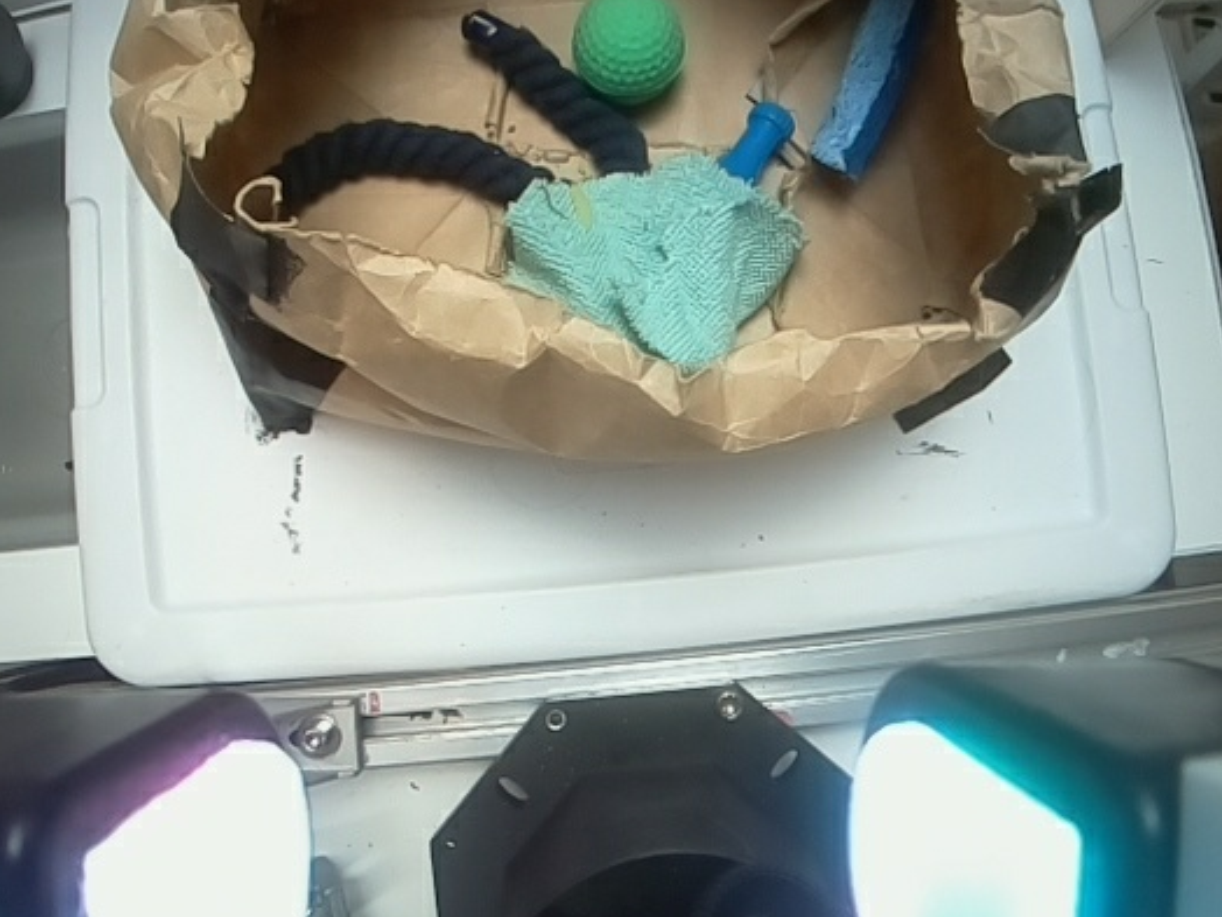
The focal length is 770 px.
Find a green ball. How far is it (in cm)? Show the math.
Position in the image: (628, 33)
Edges: (574, 44), (684, 44)
Size in the image = 684 - 574 = 110 px
Real size ≈ 4.0 cm
Depth = focal length · real size / size in the image = 770 · 4.0 / 110 = 28.0 cm
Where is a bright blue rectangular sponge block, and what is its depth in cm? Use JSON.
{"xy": [894, 24], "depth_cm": 25.3}
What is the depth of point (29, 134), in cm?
32.2
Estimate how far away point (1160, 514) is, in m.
0.283
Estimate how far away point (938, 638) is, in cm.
28.7
